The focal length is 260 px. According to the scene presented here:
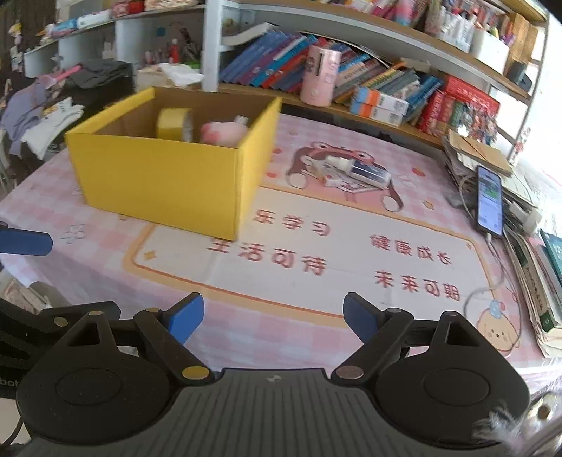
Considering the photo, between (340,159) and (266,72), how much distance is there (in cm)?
43.5

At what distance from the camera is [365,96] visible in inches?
23.24

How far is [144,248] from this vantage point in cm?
28.0

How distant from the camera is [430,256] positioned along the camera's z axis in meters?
0.333

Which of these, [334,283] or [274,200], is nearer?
[334,283]

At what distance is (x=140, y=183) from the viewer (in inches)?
10.51

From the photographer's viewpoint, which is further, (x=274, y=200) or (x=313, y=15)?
(x=313, y=15)

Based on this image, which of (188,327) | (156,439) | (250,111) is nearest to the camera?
(156,439)

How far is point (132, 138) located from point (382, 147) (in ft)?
1.887

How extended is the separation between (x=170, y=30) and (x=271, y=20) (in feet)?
1.405

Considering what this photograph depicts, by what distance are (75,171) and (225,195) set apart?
0.223 metres

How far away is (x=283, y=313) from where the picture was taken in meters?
0.248

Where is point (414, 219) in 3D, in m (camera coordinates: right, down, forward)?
(0.234, -0.025, 0.389)

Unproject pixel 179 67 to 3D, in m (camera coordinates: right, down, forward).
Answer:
(-0.233, -0.419, 0.528)

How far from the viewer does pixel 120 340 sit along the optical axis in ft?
0.230

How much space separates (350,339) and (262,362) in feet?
0.290

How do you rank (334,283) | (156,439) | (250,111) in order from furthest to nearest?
(250,111) > (334,283) > (156,439)

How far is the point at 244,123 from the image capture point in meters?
0.341

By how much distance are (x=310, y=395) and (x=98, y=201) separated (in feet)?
1.200

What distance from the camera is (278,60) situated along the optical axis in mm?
637

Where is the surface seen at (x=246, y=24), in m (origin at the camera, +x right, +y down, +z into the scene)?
(-0.093, -0.753, 0.712)

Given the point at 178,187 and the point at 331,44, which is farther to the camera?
the point at 331,44

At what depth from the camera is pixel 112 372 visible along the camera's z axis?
0.156ft
